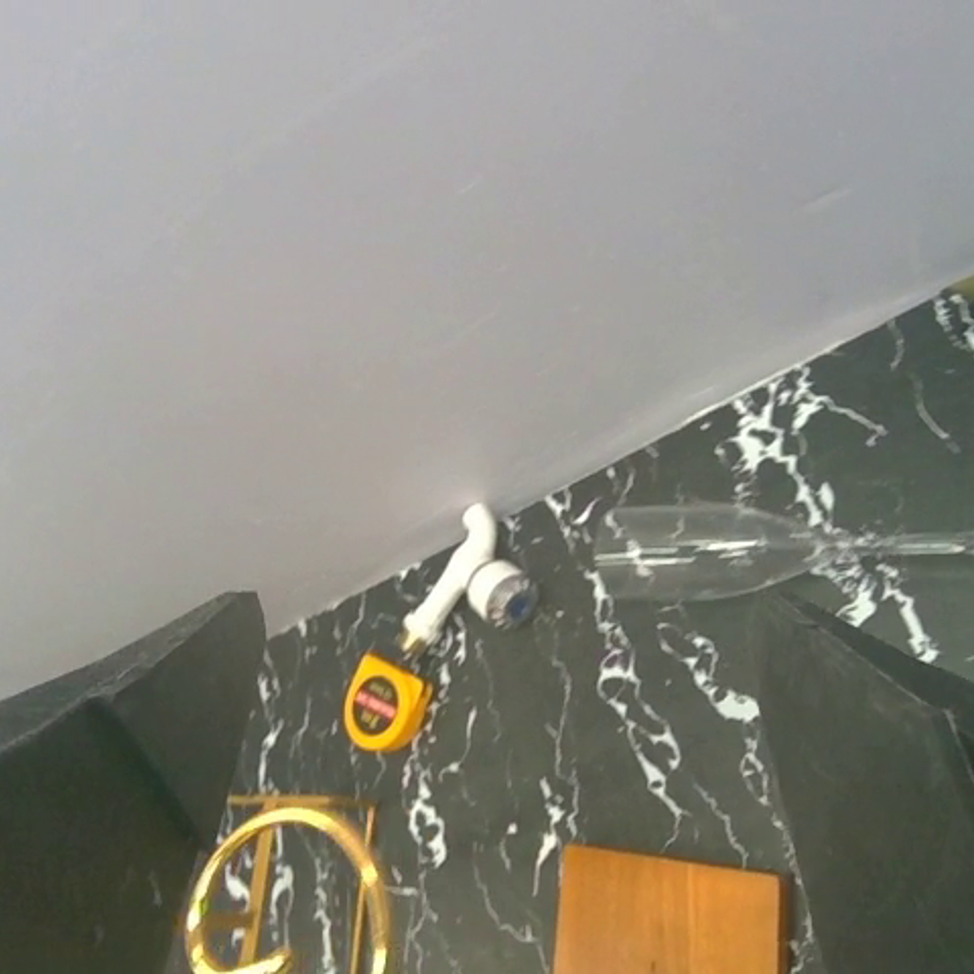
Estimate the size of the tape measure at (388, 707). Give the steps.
Physical size ≈ 5.9 cm
Endpoints: (384, 750), (393, 659)
Size in the image = √((393 - 384)² + (750 - 659)²) = 91 px
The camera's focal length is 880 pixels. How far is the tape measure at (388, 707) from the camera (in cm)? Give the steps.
Distance from the camera = focal length × physical size / size in the image = 880 × 5.9 / 91 = 57.1 cm
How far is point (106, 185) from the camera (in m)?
0.341
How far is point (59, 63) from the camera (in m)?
0.298
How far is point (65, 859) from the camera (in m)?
0.085
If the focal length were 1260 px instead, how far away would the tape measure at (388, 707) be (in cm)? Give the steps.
Distance from the camera = focal length × physical size / size in the image = 1260 × 5.9 / 91 = 81.7 cm
